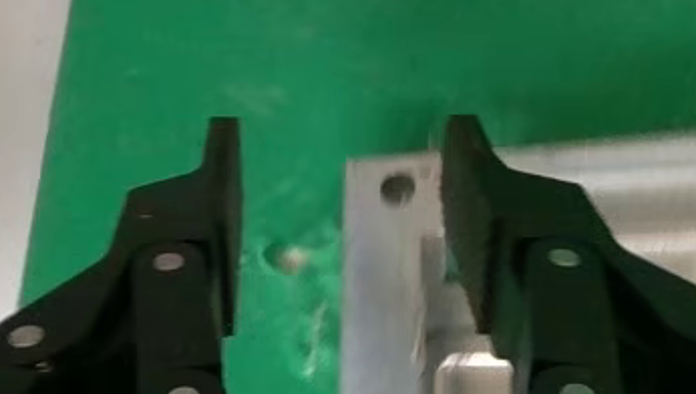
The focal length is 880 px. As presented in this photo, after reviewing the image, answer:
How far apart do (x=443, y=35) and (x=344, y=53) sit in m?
0.03

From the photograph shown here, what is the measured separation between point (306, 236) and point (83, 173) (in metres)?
0.08

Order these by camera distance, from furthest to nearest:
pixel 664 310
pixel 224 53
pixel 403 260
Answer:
pixel 224 53 → pixel 403 260 → pixel 664 310

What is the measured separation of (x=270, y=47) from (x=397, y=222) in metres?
0.08

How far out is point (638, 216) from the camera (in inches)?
8.25

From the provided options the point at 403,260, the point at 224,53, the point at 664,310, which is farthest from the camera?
the point at 224,53

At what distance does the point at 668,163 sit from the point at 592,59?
33 mm

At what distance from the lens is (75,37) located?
0.903 feet

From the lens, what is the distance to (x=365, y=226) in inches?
8.09

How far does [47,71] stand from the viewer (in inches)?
16.69

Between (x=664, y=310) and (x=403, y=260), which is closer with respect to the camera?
(x=664, y=310)

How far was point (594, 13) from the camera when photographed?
0.745 feet

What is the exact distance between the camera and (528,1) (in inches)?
9.19

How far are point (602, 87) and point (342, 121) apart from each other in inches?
2.66

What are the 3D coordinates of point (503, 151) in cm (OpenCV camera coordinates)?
(3.9, -1.2, 22.4)

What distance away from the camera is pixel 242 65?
0.25m

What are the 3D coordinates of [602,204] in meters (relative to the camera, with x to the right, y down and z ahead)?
(0.060, 0.001, 0.212)

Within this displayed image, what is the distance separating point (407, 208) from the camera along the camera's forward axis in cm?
20.4

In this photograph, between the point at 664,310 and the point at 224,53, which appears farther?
the point at 224,53

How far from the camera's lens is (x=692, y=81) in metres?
0.22

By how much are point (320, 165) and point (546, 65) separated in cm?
6.4

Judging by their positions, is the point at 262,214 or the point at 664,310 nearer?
the point at 664,310

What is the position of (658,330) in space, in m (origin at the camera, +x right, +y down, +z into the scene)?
(0.039, 0.017, 0.116)
